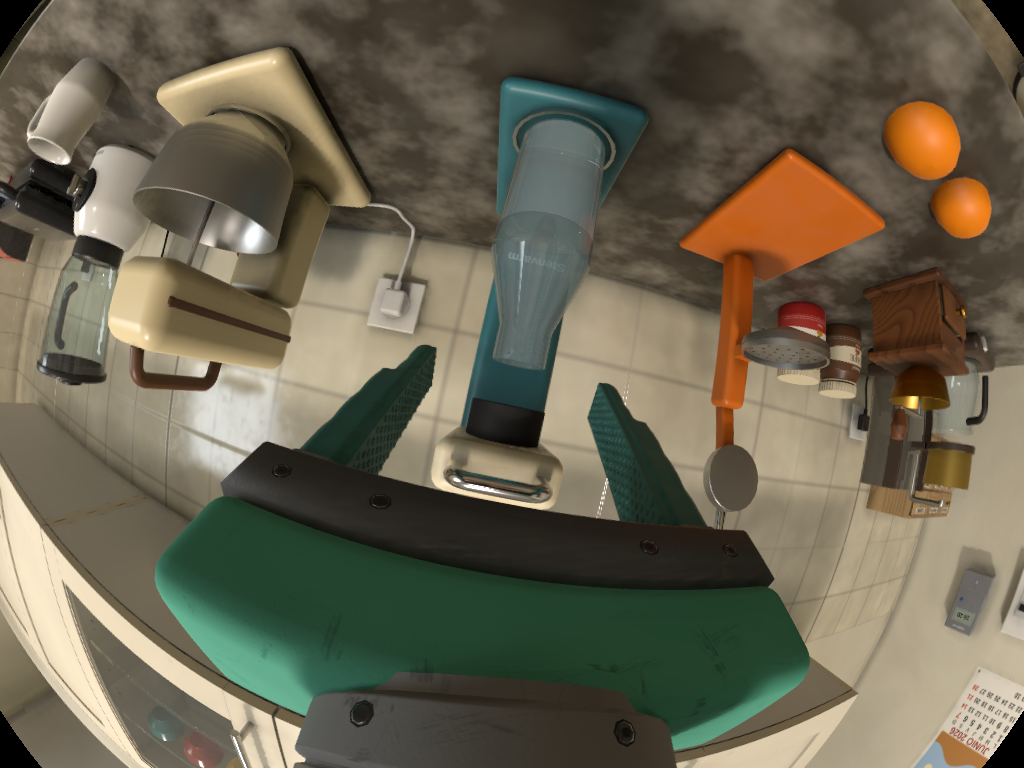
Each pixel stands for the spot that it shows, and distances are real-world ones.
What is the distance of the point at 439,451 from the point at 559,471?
72 millimetres

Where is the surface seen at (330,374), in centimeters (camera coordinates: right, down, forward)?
(-30.7, -1.6, 56.8)

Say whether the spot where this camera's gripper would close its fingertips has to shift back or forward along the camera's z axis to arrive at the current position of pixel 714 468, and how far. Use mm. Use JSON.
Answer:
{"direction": "forward", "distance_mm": 117}

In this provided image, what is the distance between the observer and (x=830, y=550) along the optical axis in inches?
23.97

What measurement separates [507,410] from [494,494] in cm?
6.6

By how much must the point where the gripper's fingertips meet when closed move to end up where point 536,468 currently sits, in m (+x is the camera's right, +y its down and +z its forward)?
(0.013, 0.050, 0.002)

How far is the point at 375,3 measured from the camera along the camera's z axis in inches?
5.64

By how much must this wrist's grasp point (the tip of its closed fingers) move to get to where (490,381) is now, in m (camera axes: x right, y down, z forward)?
(-0.020, -0.002, 0.102)

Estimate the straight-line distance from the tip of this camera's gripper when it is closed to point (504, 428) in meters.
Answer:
0.035

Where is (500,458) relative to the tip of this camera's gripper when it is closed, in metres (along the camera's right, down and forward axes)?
(-0.008, 0.044, 0.002)

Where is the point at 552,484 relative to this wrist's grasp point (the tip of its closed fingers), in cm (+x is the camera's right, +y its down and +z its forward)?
(2.3, 6.0, 0.2)

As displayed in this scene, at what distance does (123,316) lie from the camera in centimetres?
18.1

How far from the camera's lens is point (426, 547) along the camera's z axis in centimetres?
6.1

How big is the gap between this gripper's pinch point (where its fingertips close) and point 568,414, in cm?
39.2

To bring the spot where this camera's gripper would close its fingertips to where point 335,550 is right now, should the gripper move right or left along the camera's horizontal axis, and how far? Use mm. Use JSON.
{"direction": "left", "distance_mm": 32}

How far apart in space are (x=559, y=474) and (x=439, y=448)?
0.073m

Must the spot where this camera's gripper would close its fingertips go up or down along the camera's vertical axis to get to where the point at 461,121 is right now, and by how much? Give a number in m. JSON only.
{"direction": "up", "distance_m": 0.249}

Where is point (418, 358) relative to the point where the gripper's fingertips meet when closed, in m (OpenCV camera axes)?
(-0.048, -0.012, -0.030)

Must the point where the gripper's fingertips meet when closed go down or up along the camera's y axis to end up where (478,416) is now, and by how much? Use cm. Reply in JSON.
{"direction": "down", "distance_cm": 2.1}

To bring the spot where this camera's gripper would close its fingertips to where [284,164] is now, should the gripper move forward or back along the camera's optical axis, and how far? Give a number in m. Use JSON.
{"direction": "forward", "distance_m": 0.052}
